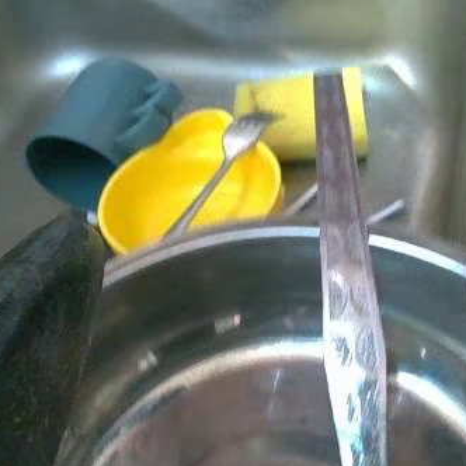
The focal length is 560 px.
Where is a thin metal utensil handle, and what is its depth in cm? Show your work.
Location: (343, 309)
Endpoints: (323, 319), (379, 315)
Size in the image = √((379 − 323)² + (319 − 315)²) = 56 px
True size ≈ 1.2 cm
Depth = focal length × true size / size in the image = 560 × 1.2 / 56 = 12.0 cm
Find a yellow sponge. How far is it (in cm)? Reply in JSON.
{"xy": [285, 97], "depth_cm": 40.3}
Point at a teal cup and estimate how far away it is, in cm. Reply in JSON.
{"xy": [91, 141], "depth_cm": 35.0}
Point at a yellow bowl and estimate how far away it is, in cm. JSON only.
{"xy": [188, 177], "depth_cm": 34.8}
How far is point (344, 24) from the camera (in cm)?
40.0
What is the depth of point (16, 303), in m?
0.07
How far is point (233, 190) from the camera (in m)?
0.32
